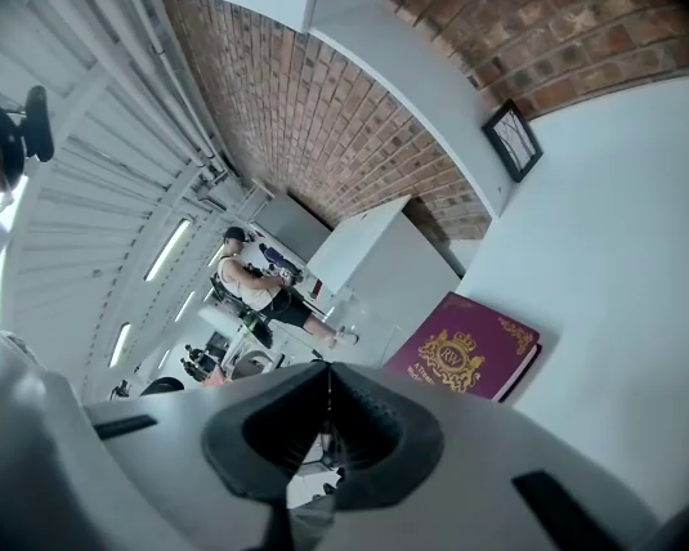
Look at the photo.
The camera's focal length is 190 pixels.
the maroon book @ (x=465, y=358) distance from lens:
218 millimeters
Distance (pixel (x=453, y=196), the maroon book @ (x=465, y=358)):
769 millimeters
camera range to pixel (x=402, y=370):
277 millimeters
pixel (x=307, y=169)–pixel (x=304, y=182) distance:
275 millimeters
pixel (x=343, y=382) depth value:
89 millimeters
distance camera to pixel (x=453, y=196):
754 millimeters
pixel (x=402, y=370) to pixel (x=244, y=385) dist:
261 millimeters
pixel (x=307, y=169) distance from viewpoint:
1410 millimeters
